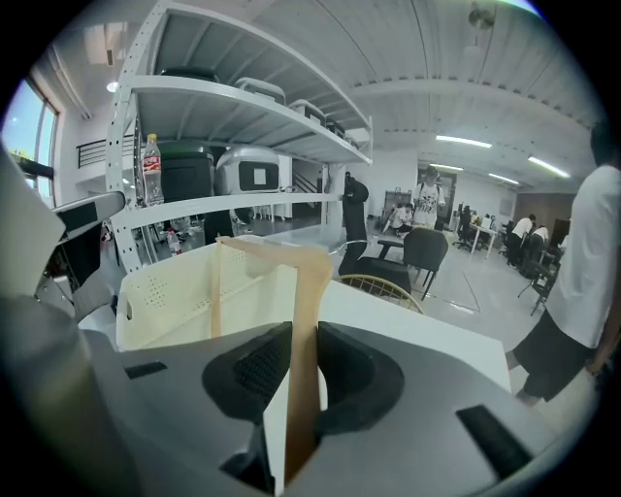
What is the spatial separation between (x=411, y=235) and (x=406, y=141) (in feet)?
13.098

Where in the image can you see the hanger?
(309, 282)

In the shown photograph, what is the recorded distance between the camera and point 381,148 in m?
3.743

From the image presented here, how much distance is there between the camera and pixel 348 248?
1.162 meters

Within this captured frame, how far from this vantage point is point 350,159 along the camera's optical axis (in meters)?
1.353

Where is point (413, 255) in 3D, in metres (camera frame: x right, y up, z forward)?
(1.036, -0.048, 1.249)

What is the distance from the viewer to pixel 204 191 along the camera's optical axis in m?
0.489

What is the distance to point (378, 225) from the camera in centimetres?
450.7

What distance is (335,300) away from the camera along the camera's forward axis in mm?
379

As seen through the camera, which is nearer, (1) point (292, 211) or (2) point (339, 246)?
(2) point (339, 246)

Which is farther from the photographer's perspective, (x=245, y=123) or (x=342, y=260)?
(x=342, y=260)

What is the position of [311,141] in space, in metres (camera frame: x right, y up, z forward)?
(0.031, 0.774, 0.895)

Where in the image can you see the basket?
(176,292)

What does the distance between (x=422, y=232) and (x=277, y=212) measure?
3538mm

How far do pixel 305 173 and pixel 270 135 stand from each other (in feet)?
13.783

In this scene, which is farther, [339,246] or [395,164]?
[395,164]

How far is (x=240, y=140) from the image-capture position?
2.781 ft

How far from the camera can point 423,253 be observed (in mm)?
1172

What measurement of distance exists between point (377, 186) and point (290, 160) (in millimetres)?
2870
